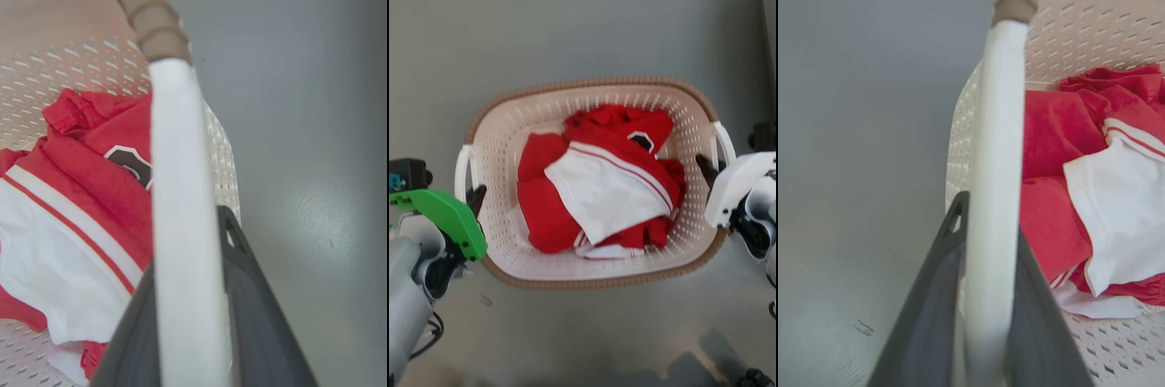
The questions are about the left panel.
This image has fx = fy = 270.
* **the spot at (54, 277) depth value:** 0.17 meters
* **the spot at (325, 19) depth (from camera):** 0.29 meters
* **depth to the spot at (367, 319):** 0.26 meters
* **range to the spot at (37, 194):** 0.17 meters
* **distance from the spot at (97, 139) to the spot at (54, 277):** 0.10 meters
